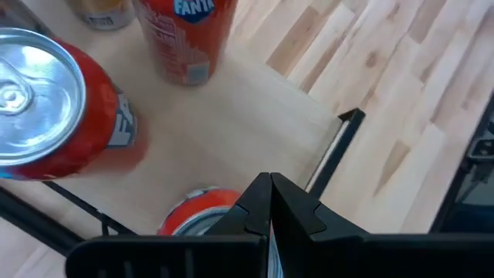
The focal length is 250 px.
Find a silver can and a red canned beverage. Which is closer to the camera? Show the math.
Silver can: at (106, 15), depth ≈ 19.9 cm
Red canned beverage: at (69, 120), depth ≈ 10.0 cm
Depths: 10.0 < 19.9
Answer: red canned beverage
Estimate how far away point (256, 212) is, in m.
0.069
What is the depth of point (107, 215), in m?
0.207
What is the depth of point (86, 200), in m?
0.204
